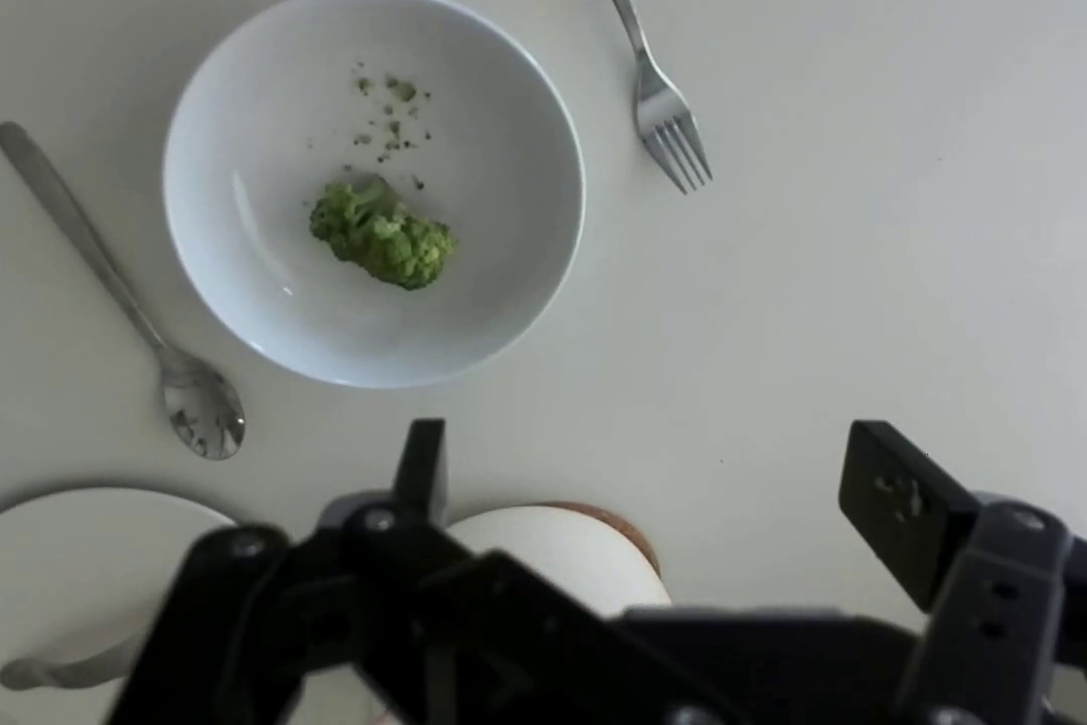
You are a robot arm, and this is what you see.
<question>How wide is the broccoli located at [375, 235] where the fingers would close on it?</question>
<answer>That'd be about 0.036 m.</answer>
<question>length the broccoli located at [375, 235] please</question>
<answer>I'd put the broccoli located at [375, 235] at 0.064 m.</answer>
